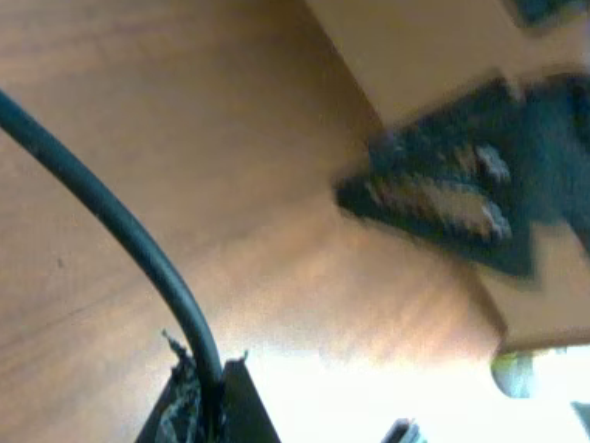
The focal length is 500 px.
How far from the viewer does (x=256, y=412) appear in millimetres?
72

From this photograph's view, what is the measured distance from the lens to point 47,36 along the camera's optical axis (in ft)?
1.82

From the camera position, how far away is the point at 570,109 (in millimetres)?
188

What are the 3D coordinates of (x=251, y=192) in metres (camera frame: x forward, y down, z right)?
(0.675, -0.039, -0.060)

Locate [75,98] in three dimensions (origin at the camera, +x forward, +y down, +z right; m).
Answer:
(0.551, -0.143, -0.255)

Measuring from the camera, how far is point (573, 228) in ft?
0.63

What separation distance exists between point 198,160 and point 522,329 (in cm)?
65.4

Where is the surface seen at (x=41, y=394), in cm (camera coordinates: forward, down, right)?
(42.1, 15.4, -22.5)

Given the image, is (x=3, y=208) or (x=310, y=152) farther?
(x=310, y=152)

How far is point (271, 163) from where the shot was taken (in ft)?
2.37

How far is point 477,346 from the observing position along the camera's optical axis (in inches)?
34.46

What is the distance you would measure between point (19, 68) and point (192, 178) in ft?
0.77

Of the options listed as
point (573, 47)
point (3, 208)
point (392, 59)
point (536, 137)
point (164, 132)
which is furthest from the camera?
point (392, 59)

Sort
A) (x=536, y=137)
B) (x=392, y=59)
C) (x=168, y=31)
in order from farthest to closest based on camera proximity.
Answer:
1. (x=392, y=59)
2. (x=168, y=31)
3. (x=536, y=137)

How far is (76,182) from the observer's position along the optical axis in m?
0.08

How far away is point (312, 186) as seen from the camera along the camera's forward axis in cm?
75.8

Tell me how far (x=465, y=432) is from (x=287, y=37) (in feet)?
2.22

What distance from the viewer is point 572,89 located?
18.8 centimetres

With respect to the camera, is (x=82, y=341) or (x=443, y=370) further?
(x=443, y=370)

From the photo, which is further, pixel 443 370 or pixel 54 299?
pixel 443 370

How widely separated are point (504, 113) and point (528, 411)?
0.86 meters

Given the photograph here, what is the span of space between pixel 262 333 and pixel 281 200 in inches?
7.60

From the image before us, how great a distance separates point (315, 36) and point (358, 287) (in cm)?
46.7
